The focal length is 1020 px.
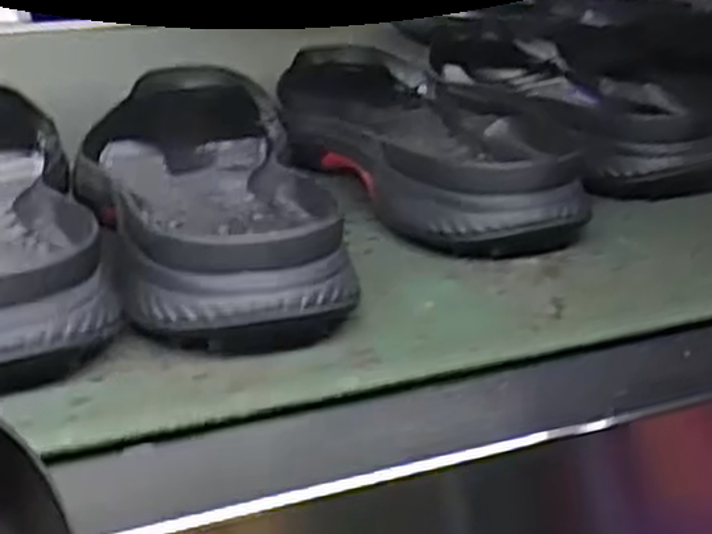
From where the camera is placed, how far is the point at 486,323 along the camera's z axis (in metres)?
0.40

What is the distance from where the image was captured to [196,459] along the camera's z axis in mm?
309

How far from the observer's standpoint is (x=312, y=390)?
13.96 inches

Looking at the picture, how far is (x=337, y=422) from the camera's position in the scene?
323 mm

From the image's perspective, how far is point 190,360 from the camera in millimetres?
369

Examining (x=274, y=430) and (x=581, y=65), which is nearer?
(x=274, y=430)

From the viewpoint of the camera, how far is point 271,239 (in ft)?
1.16

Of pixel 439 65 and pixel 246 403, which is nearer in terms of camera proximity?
pixel 246 403

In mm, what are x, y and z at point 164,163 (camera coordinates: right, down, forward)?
(-101, -55, 536)

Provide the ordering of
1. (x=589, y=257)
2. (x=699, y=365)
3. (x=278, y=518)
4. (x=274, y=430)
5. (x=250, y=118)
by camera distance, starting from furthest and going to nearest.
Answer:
(x=278, y=518)
(x=250, y=118)
(x=589, y=257)
(x=699, y=365)
(x=274, y=430)

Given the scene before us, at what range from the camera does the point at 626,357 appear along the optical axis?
14.28 inches

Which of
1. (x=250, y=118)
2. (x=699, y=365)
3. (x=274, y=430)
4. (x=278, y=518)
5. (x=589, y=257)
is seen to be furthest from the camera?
(x=278, y=518)

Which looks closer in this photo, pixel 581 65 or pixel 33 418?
pixel 33 418

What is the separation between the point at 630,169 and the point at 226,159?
0.697 feet

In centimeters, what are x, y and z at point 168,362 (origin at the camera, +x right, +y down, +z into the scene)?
(-6.8, 3.4, 36.7)

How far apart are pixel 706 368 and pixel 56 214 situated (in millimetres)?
256

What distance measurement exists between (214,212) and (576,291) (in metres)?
0.16

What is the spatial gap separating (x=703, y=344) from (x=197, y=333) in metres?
0.18

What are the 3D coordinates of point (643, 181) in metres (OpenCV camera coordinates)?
(0.149, -0.044, 0.529)

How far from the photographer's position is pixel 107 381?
0.35 m

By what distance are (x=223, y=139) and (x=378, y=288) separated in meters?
0.18

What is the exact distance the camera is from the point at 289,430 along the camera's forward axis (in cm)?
32.2

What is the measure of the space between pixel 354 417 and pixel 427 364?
53 millimetres
